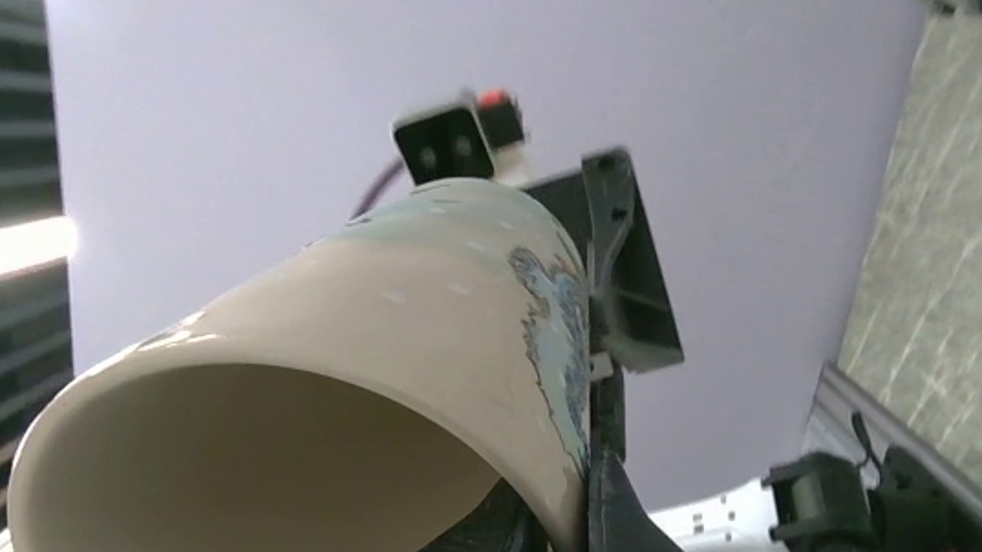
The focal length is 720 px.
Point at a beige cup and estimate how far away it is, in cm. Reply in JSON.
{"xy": [291, 439], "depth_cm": 16.6}
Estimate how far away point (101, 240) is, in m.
0.764
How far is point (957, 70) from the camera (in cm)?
65.6
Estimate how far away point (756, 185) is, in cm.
78.6
